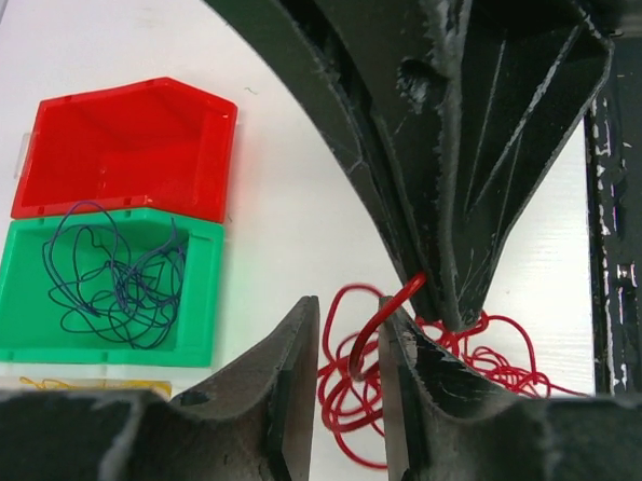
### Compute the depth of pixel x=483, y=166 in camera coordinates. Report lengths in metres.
about 0.105 m

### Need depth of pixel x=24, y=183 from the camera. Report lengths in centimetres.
about 43.1 cm

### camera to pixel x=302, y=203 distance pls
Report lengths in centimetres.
about 42.4 cm

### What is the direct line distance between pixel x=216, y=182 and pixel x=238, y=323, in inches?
about 4.9 in

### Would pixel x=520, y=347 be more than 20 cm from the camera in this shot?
yes

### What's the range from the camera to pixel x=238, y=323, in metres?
about 0.410 m

